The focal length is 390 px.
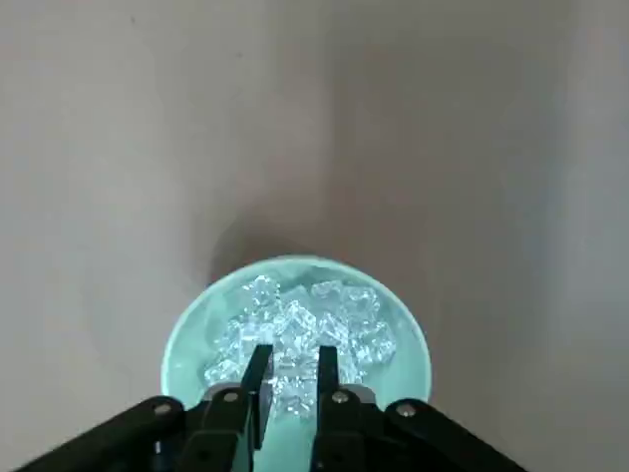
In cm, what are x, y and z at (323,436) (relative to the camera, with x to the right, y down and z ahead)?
(0.2, 4.4, 8.4)

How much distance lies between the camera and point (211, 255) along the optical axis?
23.0cm

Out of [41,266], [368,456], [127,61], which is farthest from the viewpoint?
[41,266]

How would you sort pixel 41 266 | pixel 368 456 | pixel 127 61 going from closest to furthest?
1. pixel 368 456
2. pixel 127 61
3. pixel 41 266

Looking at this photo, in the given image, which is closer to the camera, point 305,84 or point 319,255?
point 305,84

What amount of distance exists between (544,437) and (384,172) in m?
0.216

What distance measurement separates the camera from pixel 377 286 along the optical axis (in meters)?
0.190

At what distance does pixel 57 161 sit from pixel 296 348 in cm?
17.1

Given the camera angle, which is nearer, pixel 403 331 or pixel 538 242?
pixel 403 331

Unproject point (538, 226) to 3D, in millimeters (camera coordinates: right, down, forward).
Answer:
(135, -6, 231)

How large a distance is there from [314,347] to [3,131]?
209mm

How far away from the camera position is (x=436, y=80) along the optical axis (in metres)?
0.212

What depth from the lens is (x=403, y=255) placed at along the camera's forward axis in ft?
0.764

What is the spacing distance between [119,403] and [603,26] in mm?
363

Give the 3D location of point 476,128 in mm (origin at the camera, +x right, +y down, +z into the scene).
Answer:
(92, -61, 218)

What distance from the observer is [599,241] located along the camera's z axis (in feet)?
0.768

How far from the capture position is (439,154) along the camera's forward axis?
8.69 inches

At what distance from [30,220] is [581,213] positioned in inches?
12.79

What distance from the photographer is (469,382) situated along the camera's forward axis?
25.2 centimetres

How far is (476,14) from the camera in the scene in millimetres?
206

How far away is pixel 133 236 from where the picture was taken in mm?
226

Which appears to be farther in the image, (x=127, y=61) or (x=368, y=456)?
(x=127, y=61)

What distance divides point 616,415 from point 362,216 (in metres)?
0.226
